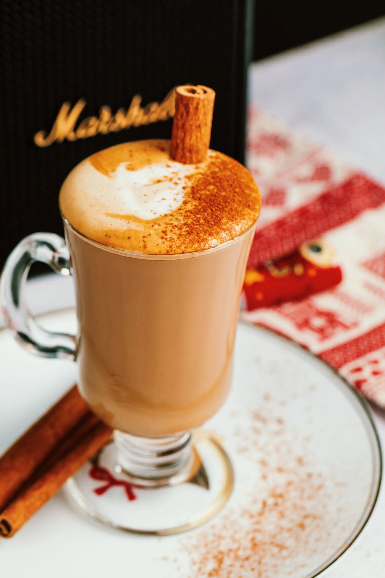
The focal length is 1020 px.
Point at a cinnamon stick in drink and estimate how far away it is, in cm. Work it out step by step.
Location: (192, 124)
Edges: (187, 163), (198, 84)
Apparent size = sqrt((198 - 187)**2 + (163 - 84)**2) = 80 px
True size ~ 3.0 cm
Distance = focal length * true size / apparent size = 1020 * 3.0 / 80 = 38.2 cm
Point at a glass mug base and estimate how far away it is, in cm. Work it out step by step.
Location: (159, 493)
Edges: (67, 493), (233, 474)
Apparent size = sqrt((233 - 67)**2 + (493 - 474)**2) = 167 px
True size ~ 7.3 cm
Distance = focal length * true size / apparent size = 1020 * 7.3 / 167 = 44.6 cm
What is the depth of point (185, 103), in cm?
37.7
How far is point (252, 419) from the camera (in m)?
0.480
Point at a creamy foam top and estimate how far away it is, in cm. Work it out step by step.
Location: (158, 199)
Edges: (59, 195), (258, 204)
Apparent size = sqrt((258 - 59)**2 + (204 - 195)**2) = 199 px
True size ~ 7.2 cm
Distance = focal length * true size / apparent size = 1020 * 7.2 / 199 = 36.9 cm
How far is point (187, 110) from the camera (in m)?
0.377
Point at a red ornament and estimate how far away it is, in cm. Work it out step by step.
Location: (292, 275)
Edges: (245, 294), (332, 261)
Apparent size = sqrt((332 - 245)**2 + (294 - 261)**2) = 93 px
True size ~ 5.1 cm
Distance = focal length * true size / apparent size = 1020 * 5.1 / 93 = 55.9 cm
